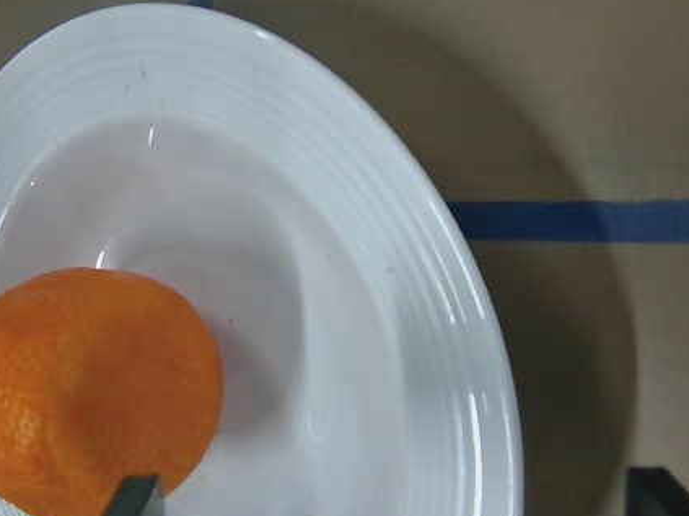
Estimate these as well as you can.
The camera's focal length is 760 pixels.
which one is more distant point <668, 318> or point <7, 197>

point <7, 197>

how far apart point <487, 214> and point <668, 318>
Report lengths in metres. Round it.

0.05 m

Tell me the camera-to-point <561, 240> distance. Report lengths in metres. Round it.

0.18 m

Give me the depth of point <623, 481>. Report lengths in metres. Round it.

0.19 m

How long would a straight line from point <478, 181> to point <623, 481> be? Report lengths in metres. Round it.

0.08 m

